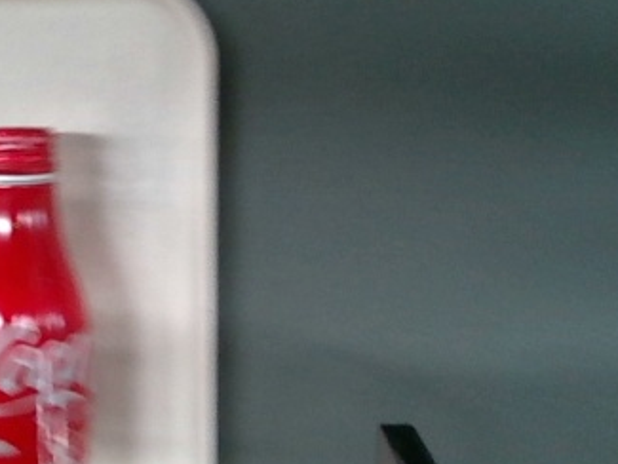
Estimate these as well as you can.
sensor-to-bottle at pixel (25,367) distance - 24.2 cm
camera range to the spot at (77,101) - 30.5 cm
the bottle at pixel (25,367) distance from the spot at (246,170) - 12.3 cm
depth of the spot at (160,251) - 31.1 cm
the spot at (343,4) observed depth - 30.6 cm
lens-to-spot at (464,206) distance - 31.5 cm
viewer distance to the spot at (80,175) - 30.8 cm
